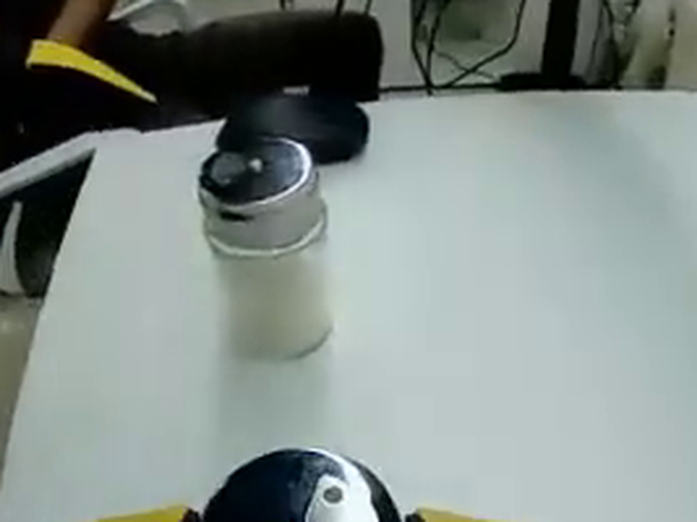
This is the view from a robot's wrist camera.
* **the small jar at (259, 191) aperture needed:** 4 cm
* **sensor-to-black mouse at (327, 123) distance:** 35 cm
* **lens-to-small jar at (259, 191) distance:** 19 cm
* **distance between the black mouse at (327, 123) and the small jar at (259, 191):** 18 cm
